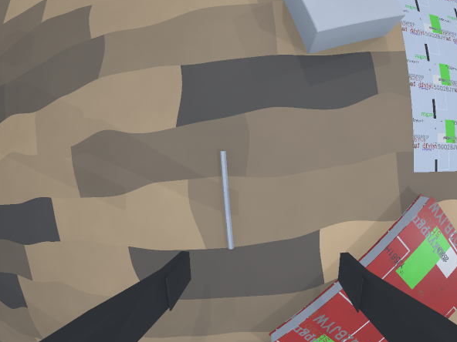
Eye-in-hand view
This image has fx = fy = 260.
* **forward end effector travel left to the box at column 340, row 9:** 25 mm
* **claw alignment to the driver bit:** left: 31 mm and up: 31 mm
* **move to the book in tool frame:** right: 118 mm, down: 25 mm and forward: 52 mm
